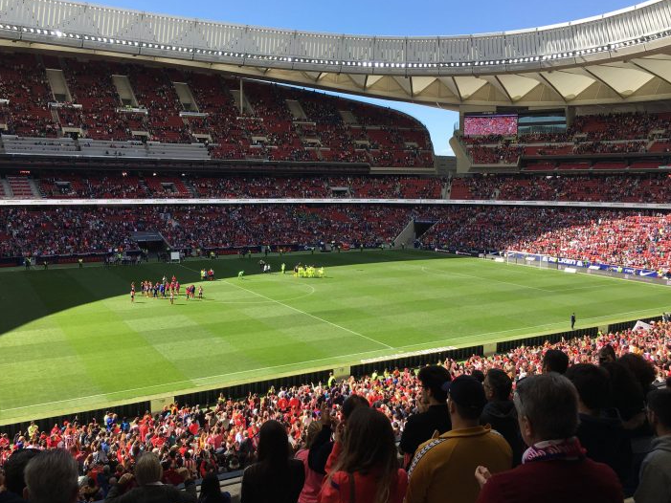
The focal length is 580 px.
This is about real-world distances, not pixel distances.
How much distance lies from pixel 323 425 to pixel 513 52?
65984mm

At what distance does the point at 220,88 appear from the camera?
3027 inches

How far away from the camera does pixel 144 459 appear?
5.03 metres

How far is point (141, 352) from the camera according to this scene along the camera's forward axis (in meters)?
26.0

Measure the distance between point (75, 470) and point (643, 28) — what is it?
59.2 metres

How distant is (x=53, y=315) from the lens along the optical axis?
3205cm

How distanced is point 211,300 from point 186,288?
438cm

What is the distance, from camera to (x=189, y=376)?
23130mm

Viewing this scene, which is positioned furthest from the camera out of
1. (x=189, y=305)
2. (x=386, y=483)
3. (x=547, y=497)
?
(x=189, y=305)

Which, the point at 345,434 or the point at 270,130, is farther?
the point at 270,130

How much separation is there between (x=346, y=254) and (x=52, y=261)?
27940 millimetres

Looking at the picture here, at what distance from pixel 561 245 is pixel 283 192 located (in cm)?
3220

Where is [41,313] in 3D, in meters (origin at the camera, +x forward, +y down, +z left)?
(32.40, 3.47, 16.52)

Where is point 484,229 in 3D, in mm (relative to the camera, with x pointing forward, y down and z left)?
(68033, -2657, -17641)

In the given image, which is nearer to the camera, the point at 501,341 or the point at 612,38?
the point at 501,341

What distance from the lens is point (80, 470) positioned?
12.9 meters

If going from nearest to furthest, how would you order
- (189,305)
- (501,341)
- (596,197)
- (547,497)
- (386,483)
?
(547,497) < (386,483) < (501,341) < (189,305) < (596,197)

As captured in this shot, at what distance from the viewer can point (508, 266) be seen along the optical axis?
55328 millimetres

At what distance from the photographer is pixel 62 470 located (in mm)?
3230

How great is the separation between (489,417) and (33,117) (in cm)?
6627

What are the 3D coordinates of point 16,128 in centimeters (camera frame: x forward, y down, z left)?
(5808, -1237, 3206)

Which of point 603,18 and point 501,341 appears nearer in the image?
point 501,341

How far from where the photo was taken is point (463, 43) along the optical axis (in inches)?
2646
